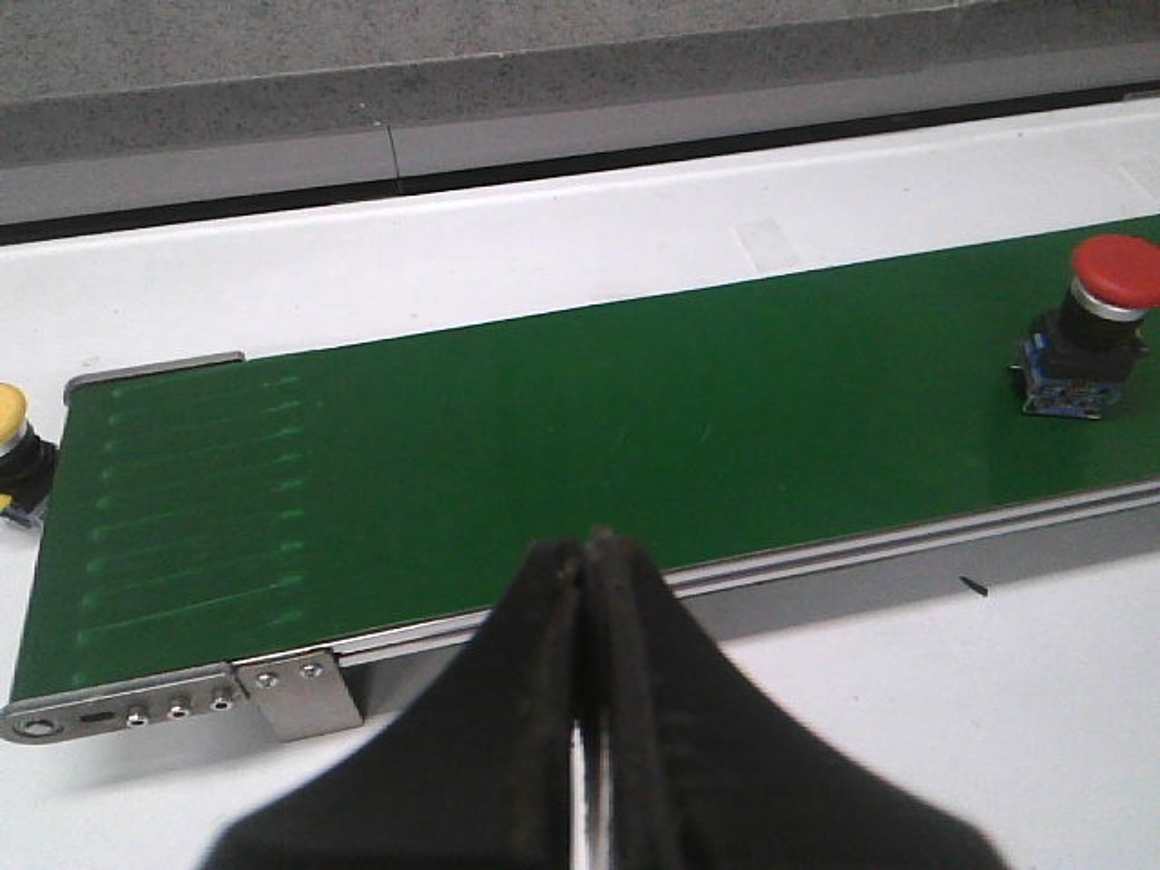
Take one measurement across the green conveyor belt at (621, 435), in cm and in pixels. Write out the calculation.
Real size ≈ 41.4 cm
Edge pixels: (41, 545), (1008, 362)
Apparent size = √((1008 − 41)² + (545 − 362)²) = 984 px
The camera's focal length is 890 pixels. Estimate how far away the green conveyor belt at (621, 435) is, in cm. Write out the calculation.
Distance from the camera = focal length × real size ÷ apparent size = 890 × 41.4 ÷ 984 = 37.4 cm
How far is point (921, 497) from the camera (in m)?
0.358
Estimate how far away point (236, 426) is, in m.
0.386
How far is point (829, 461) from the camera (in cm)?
37.0
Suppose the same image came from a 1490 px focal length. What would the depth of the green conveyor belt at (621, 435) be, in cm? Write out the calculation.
Distance from the camera = focal length × real size ÷ apparent size = 1490 × 41.4 ÷ 984 = 62.7 cm
